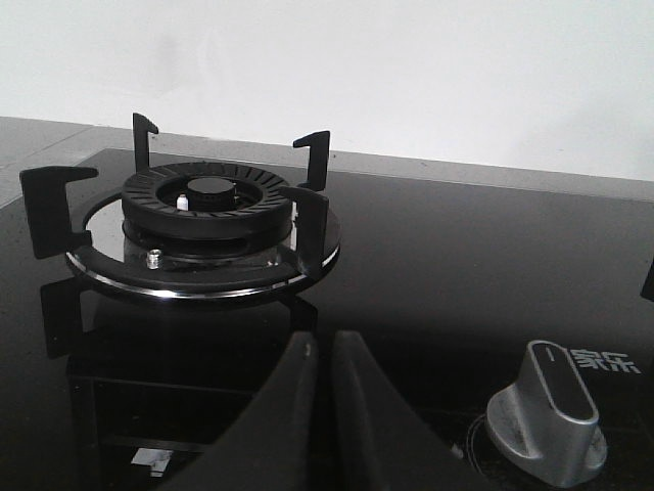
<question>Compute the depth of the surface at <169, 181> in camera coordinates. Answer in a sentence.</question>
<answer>The camera is separated from the surface at <169, 181> by 34.2 cm.</answer>
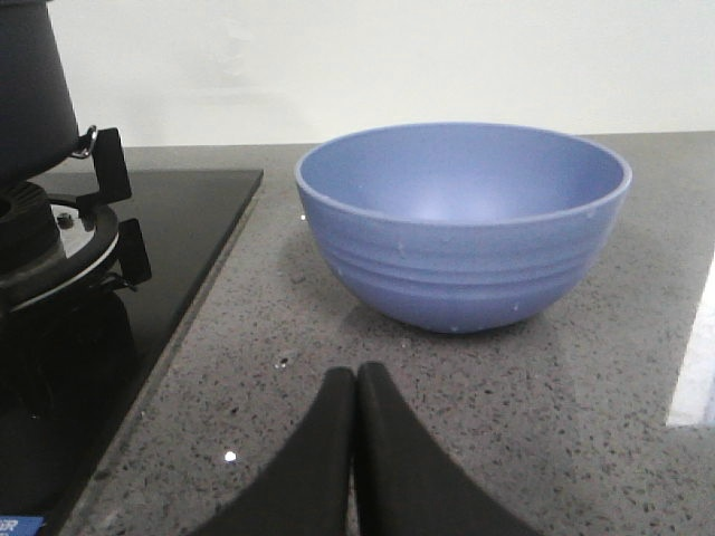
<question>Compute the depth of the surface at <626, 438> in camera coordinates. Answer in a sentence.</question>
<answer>The camera is separated from the surface at <626, 438> by 19.8 cm.</answer>
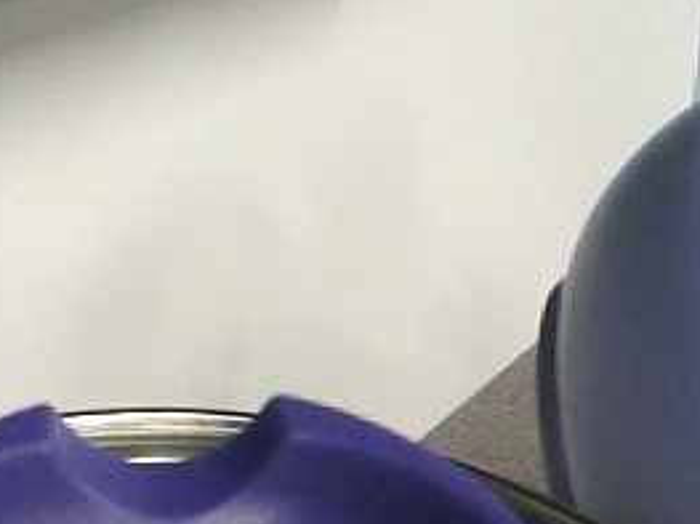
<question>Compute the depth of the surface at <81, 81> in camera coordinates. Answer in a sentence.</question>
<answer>The camera is separated from the surface at <81, 81> by 40.8 cm.</answer>
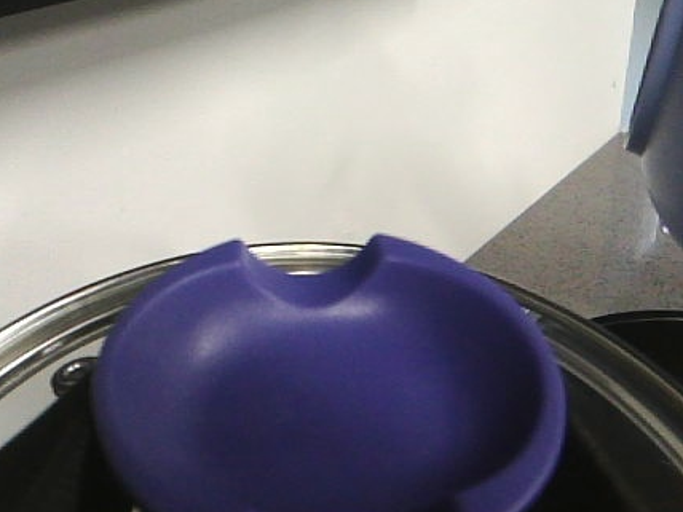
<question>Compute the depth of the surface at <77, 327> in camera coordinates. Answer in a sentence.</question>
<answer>The camera is separated from the surface at <77, 327> by 17.9 cm.</answer>
